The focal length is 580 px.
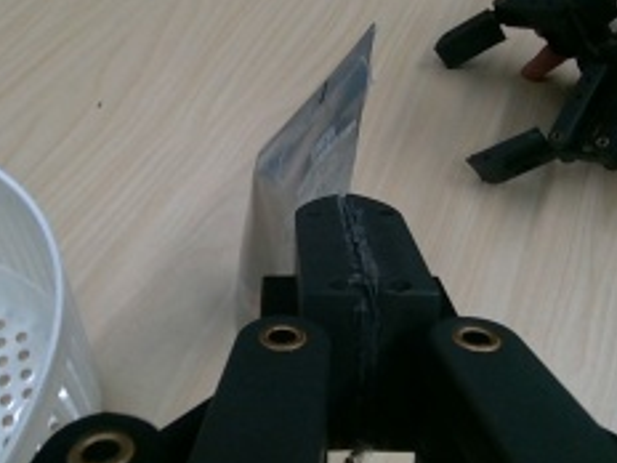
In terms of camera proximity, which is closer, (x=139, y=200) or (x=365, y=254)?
(x=365, y=254)

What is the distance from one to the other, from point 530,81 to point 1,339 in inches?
13.56

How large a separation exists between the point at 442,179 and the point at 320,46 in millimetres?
127

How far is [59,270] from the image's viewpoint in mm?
154

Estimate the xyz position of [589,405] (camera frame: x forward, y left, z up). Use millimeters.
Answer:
(264, -125, -78)

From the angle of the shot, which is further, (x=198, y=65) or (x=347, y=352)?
(x=198, y=65)

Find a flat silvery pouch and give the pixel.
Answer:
(315,158)

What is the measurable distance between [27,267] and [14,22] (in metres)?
0.220

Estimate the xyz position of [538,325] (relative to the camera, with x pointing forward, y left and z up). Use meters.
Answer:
(0.284, -0.111, -0.045)

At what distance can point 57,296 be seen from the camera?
150 mm

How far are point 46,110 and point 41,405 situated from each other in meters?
0.238

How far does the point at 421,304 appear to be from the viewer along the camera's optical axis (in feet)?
0.270

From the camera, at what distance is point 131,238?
0.924ft

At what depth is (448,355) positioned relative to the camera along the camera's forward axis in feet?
0.233

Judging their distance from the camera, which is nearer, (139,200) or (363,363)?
(363,363)

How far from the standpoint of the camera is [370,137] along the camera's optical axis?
0.339 metres

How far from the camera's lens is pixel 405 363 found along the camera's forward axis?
8.4cm

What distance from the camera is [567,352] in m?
0.277
